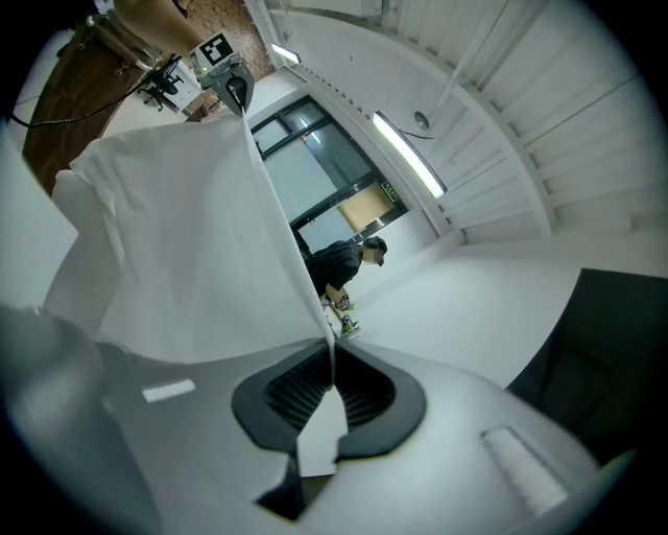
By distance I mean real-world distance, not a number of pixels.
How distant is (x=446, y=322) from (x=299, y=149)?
137.32 inches

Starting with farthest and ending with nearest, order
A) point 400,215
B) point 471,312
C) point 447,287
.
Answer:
point 400,215, point 447,287, point 471,312

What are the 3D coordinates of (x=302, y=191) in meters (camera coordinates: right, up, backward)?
(-0.594, 1.281, -2.696)

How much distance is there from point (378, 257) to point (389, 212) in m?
1.45

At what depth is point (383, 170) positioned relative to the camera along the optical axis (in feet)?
7.97

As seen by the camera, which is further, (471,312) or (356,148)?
(356,148)

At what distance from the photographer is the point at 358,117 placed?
217.3 centimetres

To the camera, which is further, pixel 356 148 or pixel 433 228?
pixel 356 148

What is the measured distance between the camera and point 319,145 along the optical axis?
8.744ft

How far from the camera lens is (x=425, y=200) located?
6.991 ft

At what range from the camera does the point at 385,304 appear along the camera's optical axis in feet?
5.83

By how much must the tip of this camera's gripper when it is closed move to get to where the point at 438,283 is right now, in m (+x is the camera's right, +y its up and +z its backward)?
(1.063, -0.164, -1.321)

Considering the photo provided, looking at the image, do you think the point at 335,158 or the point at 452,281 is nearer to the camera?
the point at 452,281

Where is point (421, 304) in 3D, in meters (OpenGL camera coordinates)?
(0.783, -0.384, -1.305)

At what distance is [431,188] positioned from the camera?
1.44 m

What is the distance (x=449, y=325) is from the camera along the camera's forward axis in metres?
0.85

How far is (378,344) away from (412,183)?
7.469 ft

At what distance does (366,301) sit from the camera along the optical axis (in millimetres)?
2032

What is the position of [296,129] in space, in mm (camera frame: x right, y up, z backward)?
(-788, 2767, -2660)

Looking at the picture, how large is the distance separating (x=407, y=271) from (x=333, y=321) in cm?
118.0

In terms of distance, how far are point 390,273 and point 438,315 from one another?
44.62 inches

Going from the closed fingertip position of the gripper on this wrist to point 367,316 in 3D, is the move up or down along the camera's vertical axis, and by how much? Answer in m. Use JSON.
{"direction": "down", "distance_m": 0.574}

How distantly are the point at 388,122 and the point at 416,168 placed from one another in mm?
586

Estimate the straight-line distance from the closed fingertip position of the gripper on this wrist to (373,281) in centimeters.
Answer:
219.5

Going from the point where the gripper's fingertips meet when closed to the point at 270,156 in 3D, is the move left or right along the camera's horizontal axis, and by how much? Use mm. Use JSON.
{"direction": "left", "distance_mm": 1288}

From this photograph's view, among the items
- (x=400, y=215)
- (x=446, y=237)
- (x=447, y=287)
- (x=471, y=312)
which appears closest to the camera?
(x=471, y=312)

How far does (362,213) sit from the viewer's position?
2637mm
